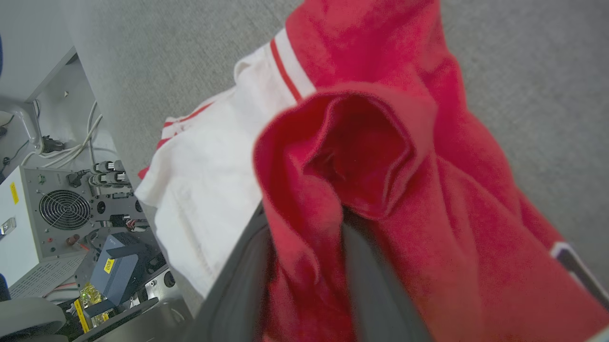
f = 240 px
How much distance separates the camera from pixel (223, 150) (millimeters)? 124 mm.
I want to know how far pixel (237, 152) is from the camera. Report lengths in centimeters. 12.1 cm.
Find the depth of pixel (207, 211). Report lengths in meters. 0.122 m.
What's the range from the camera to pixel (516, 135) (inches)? 3.4 in.
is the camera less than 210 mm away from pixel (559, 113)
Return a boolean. True
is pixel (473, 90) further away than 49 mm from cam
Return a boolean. True
